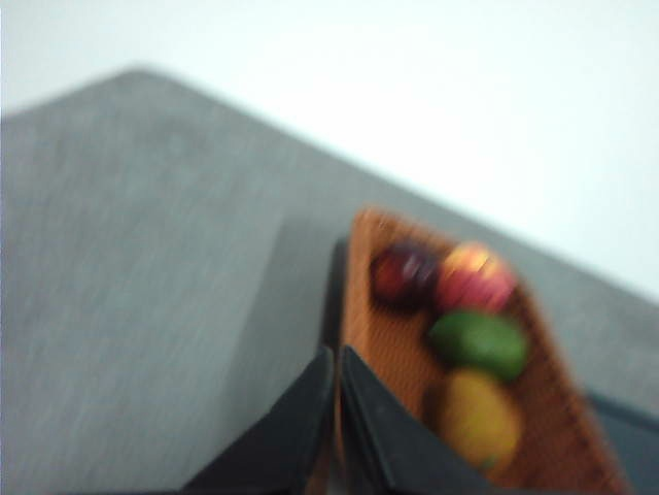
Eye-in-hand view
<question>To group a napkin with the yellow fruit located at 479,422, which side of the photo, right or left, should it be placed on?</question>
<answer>Right</answer>
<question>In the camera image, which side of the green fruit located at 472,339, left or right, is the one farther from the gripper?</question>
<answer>Right</answer>
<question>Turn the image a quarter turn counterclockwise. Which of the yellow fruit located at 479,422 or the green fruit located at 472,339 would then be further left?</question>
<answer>The green fruit</answer>
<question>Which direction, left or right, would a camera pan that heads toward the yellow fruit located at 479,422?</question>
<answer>Right</answer>
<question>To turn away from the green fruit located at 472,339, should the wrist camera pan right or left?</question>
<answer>Left</answer>
